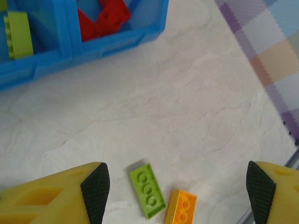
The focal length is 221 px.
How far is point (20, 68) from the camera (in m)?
0.23
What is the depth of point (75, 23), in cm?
23.7
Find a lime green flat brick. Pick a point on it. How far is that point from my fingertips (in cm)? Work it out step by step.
Where the fingertips would meet: at (178, 173), depth ≈ 9.3 cm
Lime green flat brick: at (148, 191), depth ≈ 29.5 cm
Ahead = object depth − fingertip depth = 29.5 − 9.3 = 20.2 cm
Right of the fingertips ≈ -3.8 cm
Down from the fingertips ≈ 10.1 cm
Straight-line distance = √(ahead² + right² + down²) = √(20.2² + (-3.8)² + 10.1²) = 22.9 cm
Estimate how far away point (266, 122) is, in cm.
49.6
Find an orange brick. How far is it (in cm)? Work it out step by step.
Location: (182, 208)
Opposite edges: (167, 205), (194, 210)
Span in the image = √((194 − 167)² + (210 − 205)²) = 27 px
Physical span ≈ 3.8 cm
Distance from the camera = focal length × physical span ÷ span in the image = 221 × 3.8 ÷ 27 = 31.1 cm
